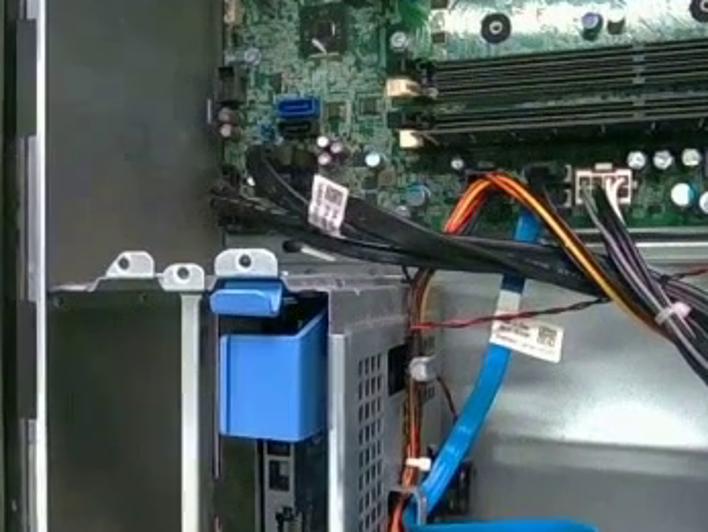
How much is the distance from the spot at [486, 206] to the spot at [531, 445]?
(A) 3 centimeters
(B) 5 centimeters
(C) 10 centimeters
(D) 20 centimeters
(C)
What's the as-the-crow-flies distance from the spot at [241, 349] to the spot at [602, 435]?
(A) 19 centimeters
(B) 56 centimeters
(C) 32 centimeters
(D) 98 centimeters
(A)
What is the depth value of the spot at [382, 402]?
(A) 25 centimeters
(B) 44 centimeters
(A)
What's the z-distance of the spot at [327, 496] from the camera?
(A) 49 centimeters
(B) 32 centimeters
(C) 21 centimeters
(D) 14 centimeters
(C)
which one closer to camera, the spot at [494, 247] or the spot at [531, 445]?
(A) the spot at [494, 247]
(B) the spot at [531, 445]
(A)
